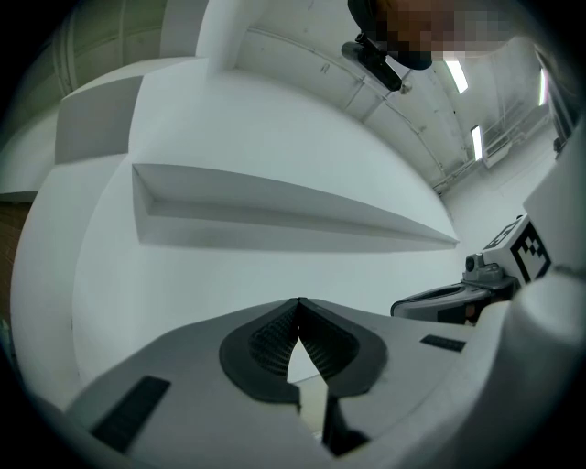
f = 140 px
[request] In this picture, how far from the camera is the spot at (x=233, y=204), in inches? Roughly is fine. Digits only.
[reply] 16
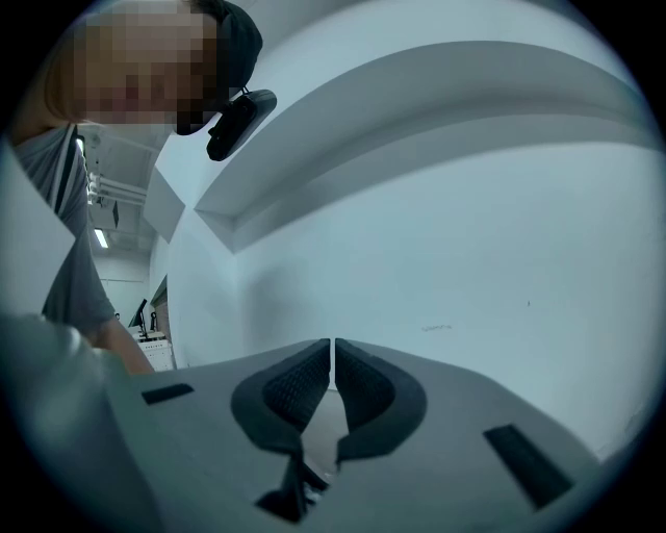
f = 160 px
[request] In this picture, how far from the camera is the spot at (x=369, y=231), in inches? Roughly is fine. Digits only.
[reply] 12
